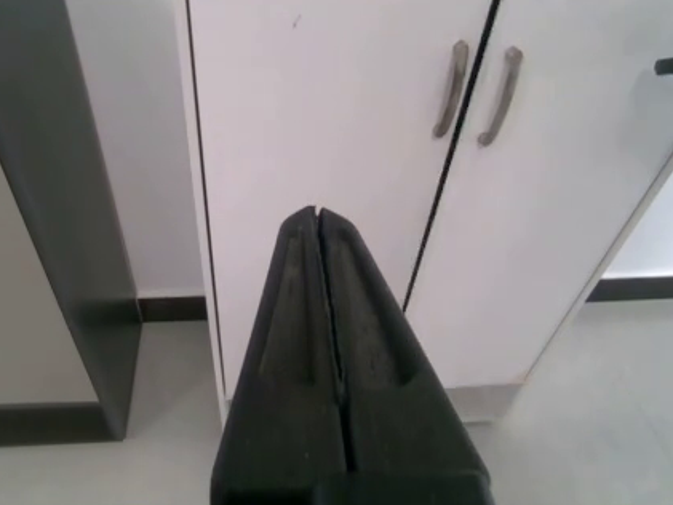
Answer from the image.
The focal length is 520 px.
Who is nearer to the camera, point [16, 270] or point [51, 387]?
point [16, 270]
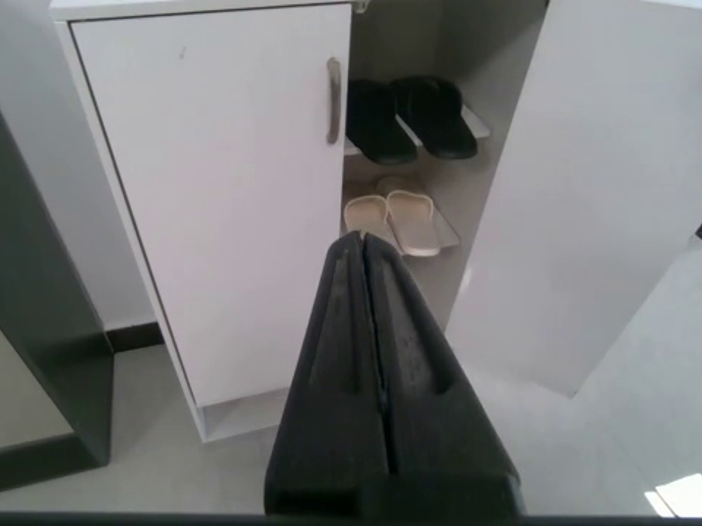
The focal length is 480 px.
Who is nearer to the camera, point [476, 100] or point [484, 310]?
point [476, 100]
